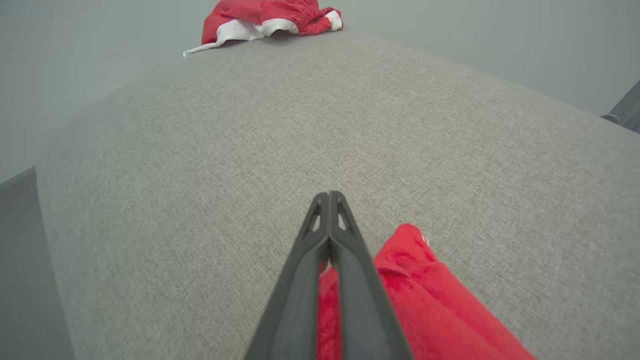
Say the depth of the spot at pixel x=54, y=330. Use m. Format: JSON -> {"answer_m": 0.151}
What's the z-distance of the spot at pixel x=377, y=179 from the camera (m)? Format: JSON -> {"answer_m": 0.185}
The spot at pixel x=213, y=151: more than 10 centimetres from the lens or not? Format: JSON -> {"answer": true}
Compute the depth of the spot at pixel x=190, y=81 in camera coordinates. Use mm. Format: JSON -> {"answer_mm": 305}
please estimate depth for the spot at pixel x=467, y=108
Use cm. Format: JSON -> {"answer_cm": 22.7}
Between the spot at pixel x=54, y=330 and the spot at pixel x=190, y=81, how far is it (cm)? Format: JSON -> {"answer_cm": 27.2}
